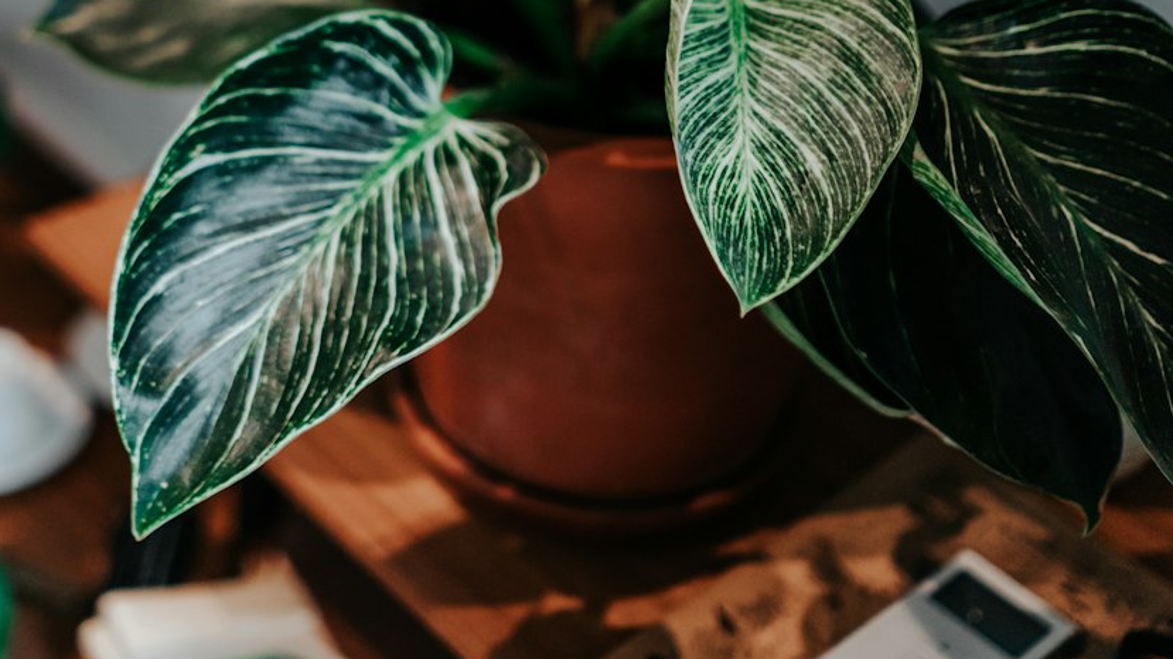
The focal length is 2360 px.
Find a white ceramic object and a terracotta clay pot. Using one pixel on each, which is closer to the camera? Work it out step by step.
White ceramic object: pixel (3, 415), depth ≈ 114.8 cm
Terracotta clay pot: pixel (603, 355), depth ≈ 73.9 cm
Depths: 73.9 < 114.8
Closer to the camera: terracotta clay pot
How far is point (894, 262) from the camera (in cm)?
65.6
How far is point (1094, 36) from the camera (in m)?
0.655
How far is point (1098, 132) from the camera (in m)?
0.642
